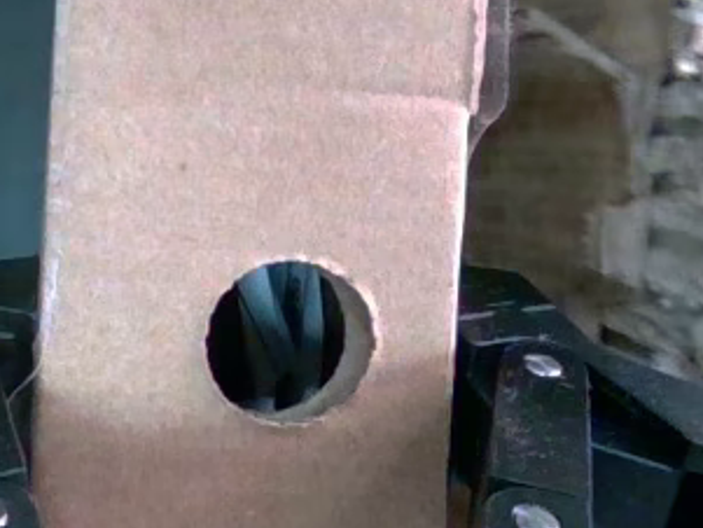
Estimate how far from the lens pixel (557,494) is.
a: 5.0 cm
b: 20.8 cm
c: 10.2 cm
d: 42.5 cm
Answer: c: 10.2 cm
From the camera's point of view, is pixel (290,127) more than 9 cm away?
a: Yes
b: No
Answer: a: Yes
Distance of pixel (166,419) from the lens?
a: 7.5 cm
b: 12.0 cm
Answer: b: 12.0 cm
